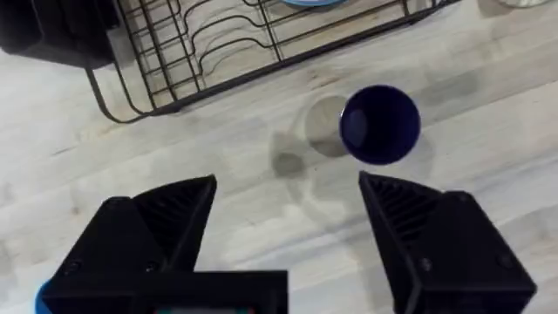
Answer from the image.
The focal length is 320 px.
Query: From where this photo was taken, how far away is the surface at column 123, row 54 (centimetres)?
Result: Around 42.9 centimetres
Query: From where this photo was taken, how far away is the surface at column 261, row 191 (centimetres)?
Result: Around 41.8 centimetres
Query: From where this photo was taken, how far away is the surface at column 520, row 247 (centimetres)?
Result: Around 38.8 centimetres
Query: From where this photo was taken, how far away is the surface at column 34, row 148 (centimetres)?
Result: Around 45.0 centimetres
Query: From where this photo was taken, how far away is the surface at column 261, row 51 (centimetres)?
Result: Around 40.9 centimetres
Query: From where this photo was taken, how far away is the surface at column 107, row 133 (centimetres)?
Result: Around 43.7 centimetres
